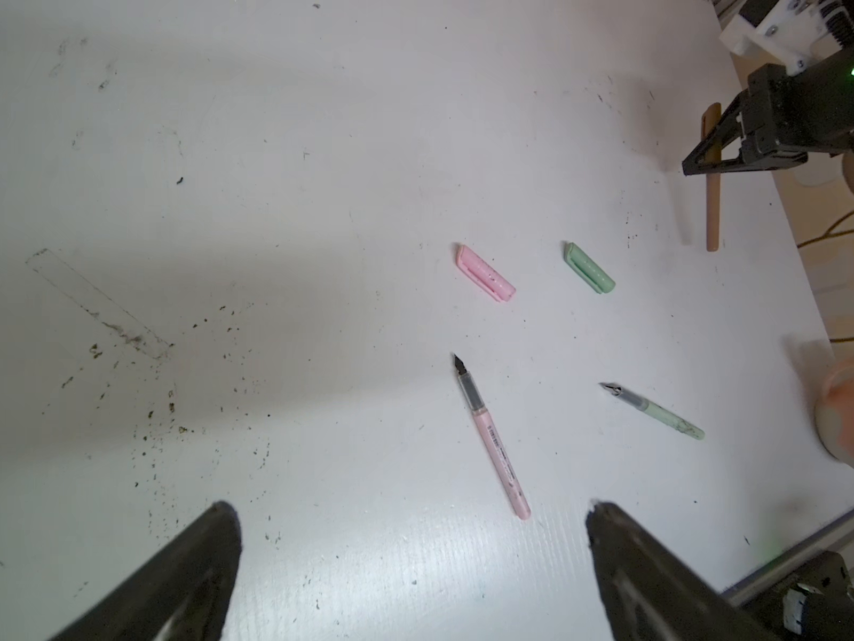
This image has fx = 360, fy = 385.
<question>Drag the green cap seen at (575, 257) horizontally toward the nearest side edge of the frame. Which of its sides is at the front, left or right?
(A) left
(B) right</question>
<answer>(B) right</answer>
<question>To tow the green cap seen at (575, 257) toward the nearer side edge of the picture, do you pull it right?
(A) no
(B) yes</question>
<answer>(B) yes</answer>
